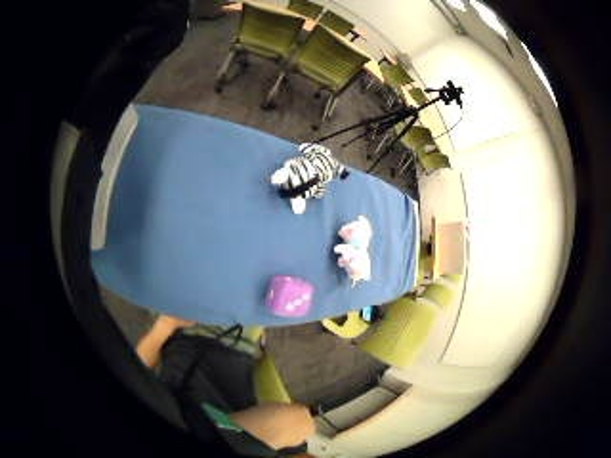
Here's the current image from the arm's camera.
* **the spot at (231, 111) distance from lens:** 91.8 centimeters.
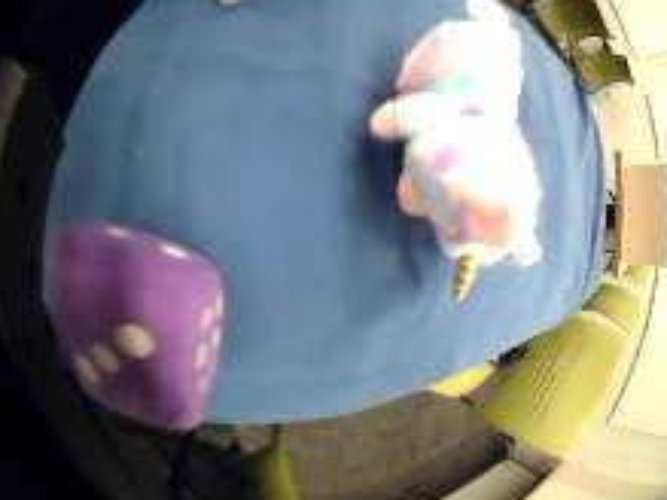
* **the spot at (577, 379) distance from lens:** 39.2 centimeters.
